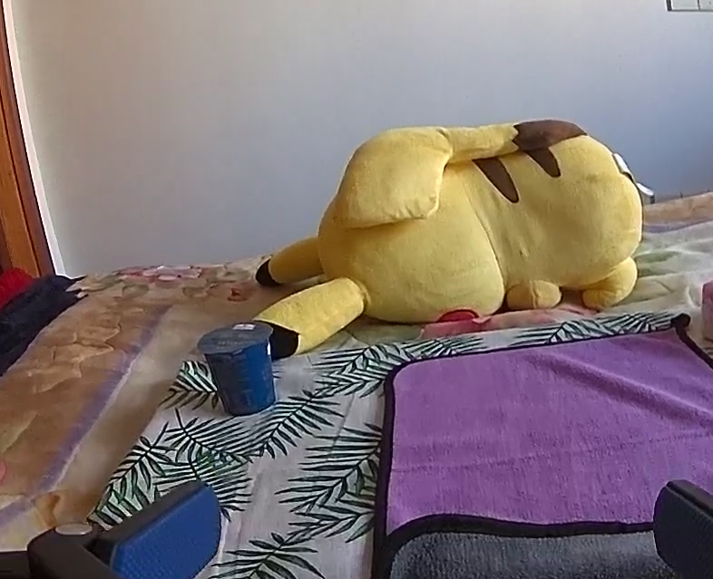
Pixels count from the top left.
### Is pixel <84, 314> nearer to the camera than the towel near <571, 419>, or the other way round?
towel near <571, 419>

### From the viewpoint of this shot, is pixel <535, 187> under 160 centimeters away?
Yes

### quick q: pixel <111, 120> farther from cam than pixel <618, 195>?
Yes

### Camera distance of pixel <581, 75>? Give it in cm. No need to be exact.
163

